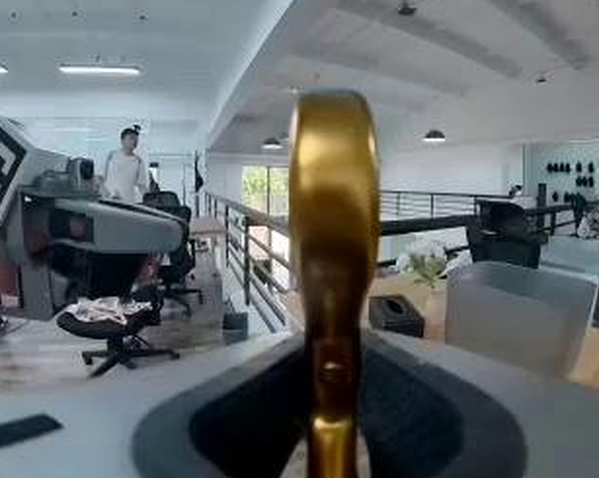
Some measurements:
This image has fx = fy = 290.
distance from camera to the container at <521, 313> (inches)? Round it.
22
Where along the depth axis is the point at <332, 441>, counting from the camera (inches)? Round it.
4
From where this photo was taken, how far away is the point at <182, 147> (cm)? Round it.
519
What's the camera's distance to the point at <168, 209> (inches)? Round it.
97
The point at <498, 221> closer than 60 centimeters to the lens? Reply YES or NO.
NO
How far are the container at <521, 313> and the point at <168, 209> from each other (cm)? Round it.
253
